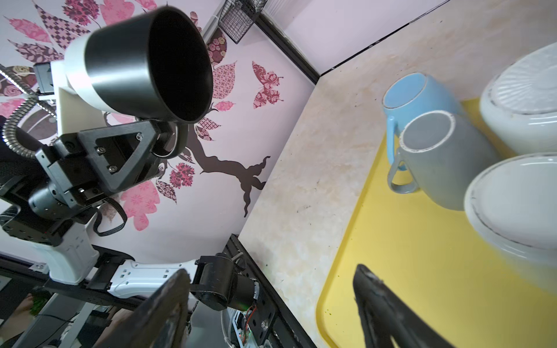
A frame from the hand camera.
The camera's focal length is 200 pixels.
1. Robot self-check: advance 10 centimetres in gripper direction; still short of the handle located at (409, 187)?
yes
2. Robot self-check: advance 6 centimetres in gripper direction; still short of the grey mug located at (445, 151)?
yes
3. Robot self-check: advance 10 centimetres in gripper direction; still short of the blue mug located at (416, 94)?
yes
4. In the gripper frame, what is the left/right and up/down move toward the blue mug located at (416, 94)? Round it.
right: 19 centimetres, up: 5 centimetres
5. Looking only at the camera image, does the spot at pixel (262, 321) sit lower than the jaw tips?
yes
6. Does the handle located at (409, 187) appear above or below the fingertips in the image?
above
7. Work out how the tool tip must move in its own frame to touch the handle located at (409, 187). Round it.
right: 21 centimetres, down: 7 centimetres, forward: 18 centimetres
